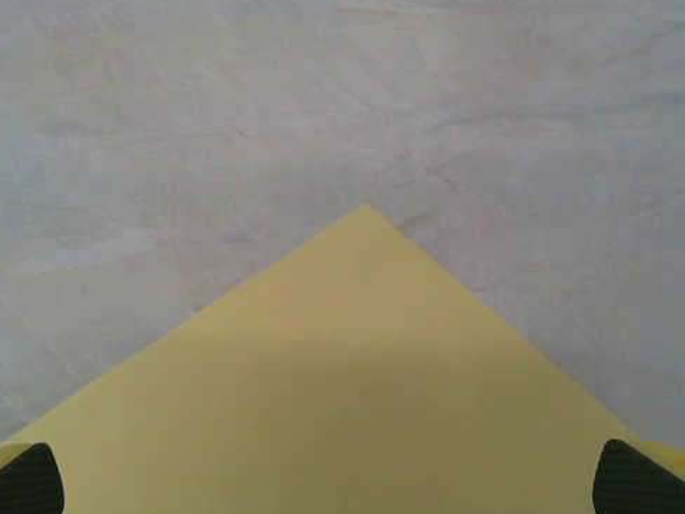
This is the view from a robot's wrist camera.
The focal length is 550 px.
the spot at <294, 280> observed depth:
202 mm
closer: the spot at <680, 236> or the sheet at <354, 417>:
The sheet at <354, 417>
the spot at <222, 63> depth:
286 mm
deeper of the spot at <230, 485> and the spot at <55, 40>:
The spot at <55, 40>
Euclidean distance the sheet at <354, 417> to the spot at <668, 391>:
95 mm
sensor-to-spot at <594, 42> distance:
274 mm
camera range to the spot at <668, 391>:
169 mm
